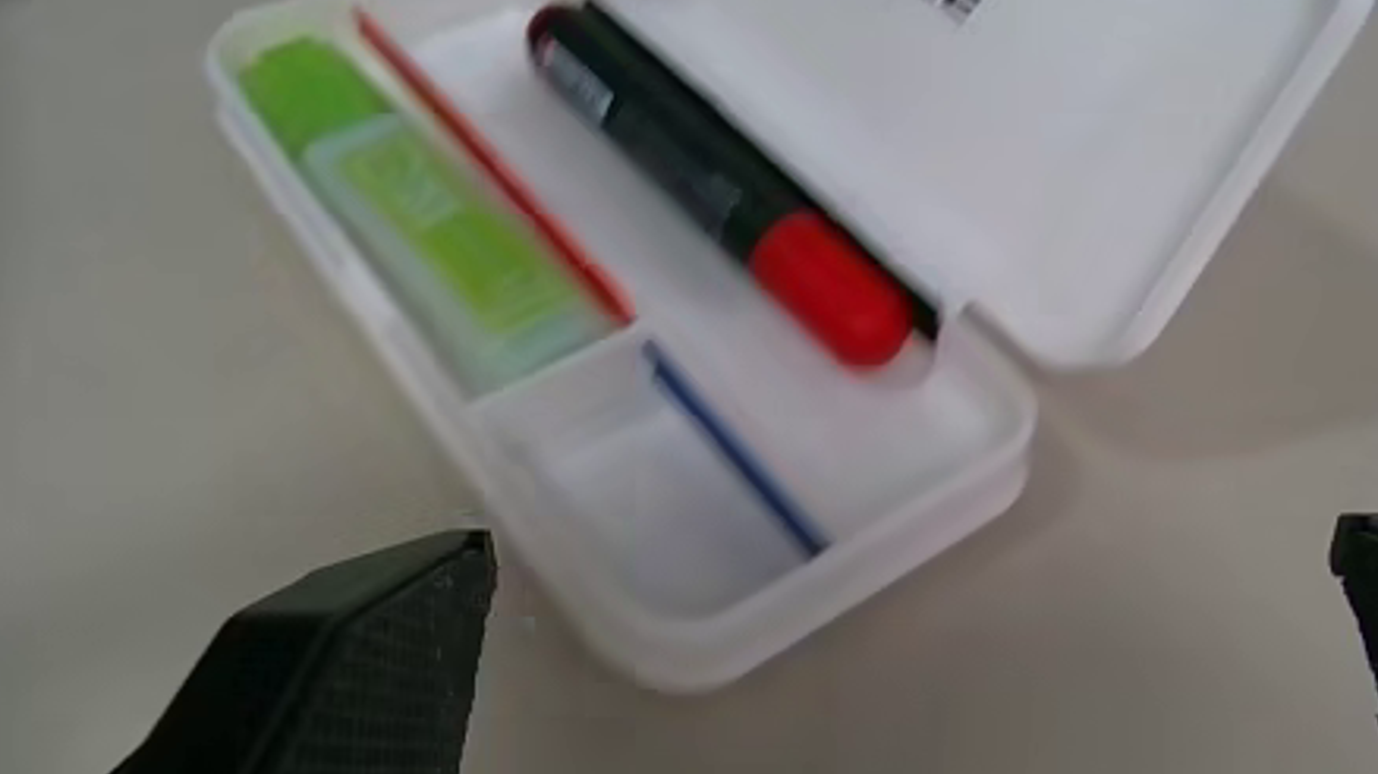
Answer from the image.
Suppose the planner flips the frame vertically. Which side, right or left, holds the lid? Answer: right
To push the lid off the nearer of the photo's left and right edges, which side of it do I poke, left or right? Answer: left
